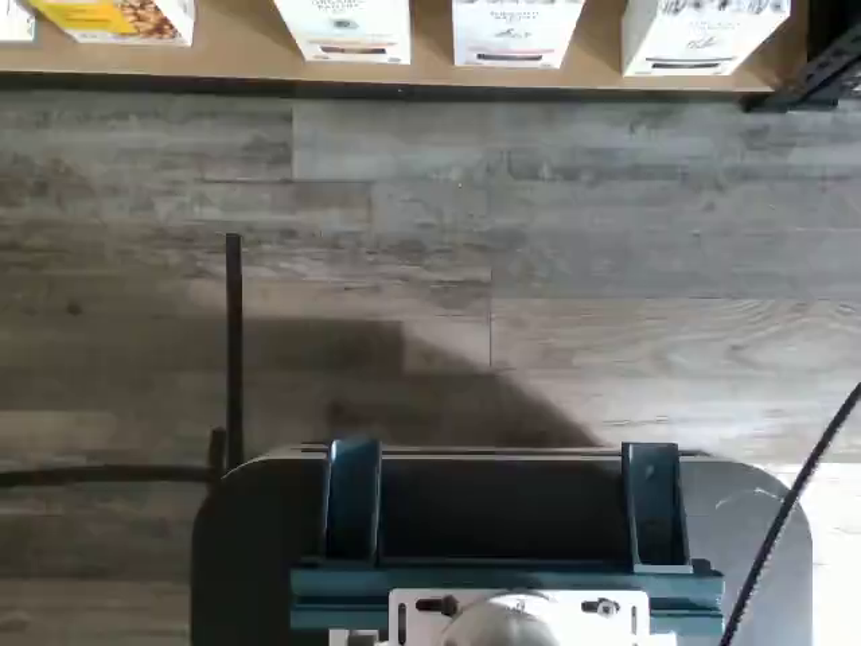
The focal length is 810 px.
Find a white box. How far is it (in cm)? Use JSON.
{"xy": [670, 37], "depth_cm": 79.0}
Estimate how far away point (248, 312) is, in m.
1.001
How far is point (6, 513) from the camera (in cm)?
101.0
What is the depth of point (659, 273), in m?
0.986
